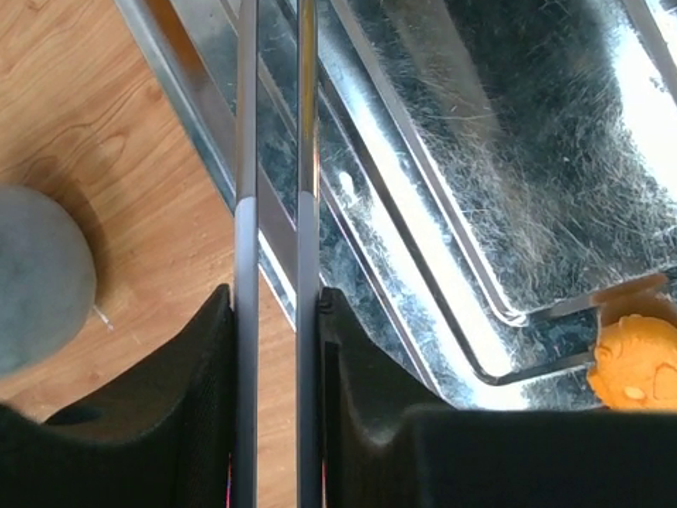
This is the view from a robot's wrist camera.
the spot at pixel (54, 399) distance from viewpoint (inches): 15.3
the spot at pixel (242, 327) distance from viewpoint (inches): 5.0
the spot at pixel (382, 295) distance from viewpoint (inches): 10.3
